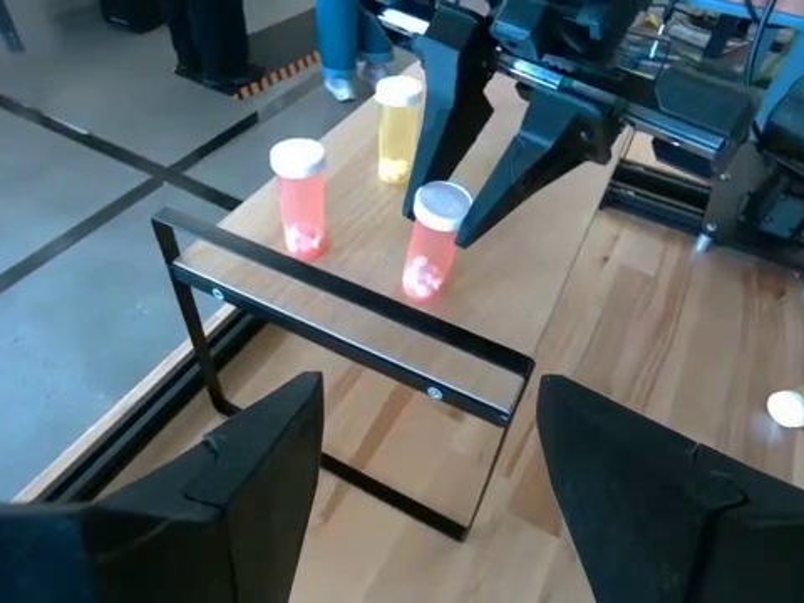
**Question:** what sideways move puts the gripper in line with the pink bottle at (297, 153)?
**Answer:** Left 5.8 cm.

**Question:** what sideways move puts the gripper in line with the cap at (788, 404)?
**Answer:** Right 29.0 cm.

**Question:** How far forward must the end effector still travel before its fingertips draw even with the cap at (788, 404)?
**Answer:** 26.2 cm.

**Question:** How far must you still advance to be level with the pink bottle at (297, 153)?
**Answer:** 18.1 cm.

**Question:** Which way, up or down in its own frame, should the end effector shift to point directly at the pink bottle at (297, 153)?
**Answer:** Up.

